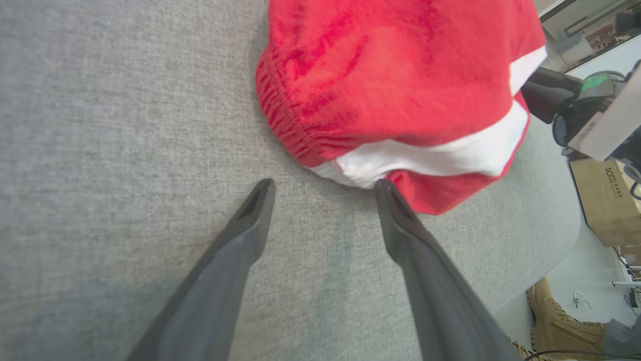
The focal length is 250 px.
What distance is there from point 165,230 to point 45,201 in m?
0.03

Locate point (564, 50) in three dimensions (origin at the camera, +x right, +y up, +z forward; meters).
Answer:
(3.341, 1.775, 3.265)

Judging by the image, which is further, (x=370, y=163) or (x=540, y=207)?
(x=540, y=207)

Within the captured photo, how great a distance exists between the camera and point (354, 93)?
77 mm

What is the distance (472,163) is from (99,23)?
14.1 cm

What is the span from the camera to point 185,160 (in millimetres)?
85

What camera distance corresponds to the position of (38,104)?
0.216 feet

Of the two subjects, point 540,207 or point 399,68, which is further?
point 540,207

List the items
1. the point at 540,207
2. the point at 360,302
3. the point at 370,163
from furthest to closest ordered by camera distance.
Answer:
the point at 540,207, the point at 360,302, the point at 370,163

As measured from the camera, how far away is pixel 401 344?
131 millimetres

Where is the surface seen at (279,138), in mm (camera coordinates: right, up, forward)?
(-17, 17, 105)

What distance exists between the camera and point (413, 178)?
11.1 cm

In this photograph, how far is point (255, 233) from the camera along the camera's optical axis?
0.08 metres

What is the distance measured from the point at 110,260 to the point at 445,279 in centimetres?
9.3

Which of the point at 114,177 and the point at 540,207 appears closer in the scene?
the point at 114,177

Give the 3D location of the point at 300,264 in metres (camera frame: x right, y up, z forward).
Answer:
(-0.008, -0.034, 0.103)

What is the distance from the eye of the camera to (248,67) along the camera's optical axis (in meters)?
0.10

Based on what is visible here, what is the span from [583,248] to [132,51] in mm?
2091

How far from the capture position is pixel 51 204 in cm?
6.5

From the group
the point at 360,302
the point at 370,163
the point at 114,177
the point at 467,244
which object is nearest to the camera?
the point at 114,177

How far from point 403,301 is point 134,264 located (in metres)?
0.12

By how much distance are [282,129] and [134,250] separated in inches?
2.43

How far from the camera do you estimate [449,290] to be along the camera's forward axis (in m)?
0.06
